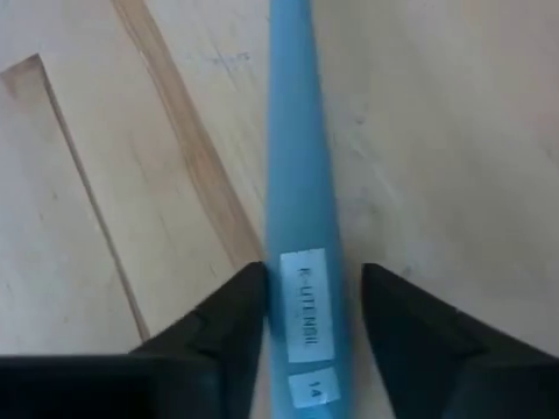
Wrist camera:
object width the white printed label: 1.2 centimetres
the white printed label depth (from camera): 9.3 centimetres
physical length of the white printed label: 2.7 centimetres
